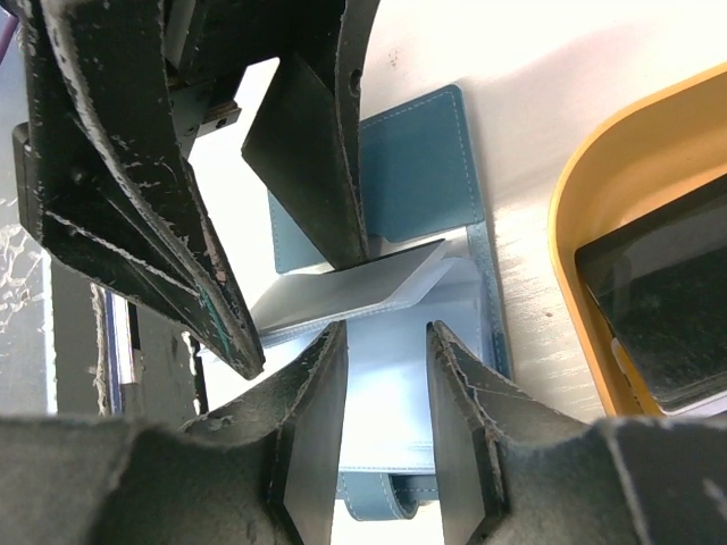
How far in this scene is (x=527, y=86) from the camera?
19.2 centimetres

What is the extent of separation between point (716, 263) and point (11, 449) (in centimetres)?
16.5

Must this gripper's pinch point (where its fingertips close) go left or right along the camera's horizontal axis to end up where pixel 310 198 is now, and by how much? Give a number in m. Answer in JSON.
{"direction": "left", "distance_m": 0.028}

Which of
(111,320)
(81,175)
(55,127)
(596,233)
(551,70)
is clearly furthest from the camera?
(111,320)

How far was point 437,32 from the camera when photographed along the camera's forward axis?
0.217 metres

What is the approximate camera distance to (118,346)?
0.290 meters

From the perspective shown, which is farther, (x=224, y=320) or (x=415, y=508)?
(x=415, y=508)

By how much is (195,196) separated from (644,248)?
0.135 metres

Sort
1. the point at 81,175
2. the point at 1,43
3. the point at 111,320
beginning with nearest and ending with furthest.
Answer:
the point at 81,175 → the point at 111,320 → the point at 1,43

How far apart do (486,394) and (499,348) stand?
3.70 inches

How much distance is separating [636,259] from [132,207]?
154 millimetres

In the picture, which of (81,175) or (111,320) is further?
(111,320)

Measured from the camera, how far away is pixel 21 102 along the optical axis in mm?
391

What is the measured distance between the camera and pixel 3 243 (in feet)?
1.213

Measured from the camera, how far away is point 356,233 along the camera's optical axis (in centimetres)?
19.3

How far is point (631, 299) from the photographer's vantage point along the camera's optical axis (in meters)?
0.147

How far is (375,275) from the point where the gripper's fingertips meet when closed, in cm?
3.2

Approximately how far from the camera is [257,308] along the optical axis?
205 millimetres

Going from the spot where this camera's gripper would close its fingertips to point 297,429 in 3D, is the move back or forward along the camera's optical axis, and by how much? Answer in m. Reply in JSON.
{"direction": "back", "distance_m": 0.078}

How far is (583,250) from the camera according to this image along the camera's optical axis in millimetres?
160

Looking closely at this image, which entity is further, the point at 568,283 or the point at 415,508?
the point at 415,508

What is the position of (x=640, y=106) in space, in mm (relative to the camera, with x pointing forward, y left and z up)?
(129, -75, 45)

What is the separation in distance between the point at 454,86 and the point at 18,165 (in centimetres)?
15.1

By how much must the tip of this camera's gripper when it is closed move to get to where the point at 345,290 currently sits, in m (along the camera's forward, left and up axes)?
(0.024, 0.013, 0.011)

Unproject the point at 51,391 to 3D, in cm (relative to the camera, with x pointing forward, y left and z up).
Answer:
(31.2, 19.2, -7.3)

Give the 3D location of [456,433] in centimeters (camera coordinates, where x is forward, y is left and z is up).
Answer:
(7.9, -1.5, -2.6)

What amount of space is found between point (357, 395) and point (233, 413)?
0.372 ft
